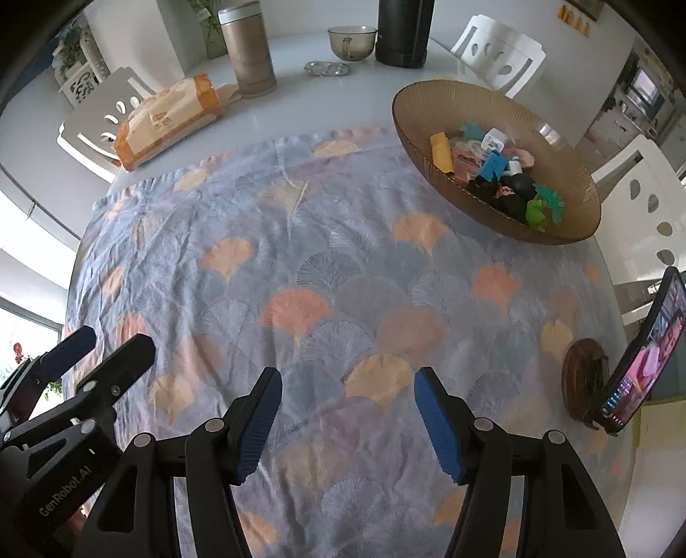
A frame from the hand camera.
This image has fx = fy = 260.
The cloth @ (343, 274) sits 0.230 meters from the camera.
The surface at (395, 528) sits 0.160 meters from the camera.
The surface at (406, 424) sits 0.190 meters from the camera.
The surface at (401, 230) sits 0.243 meters from the camera.
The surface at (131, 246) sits 0.246 meters from the camera.
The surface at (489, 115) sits 0.258 meters from the camera.
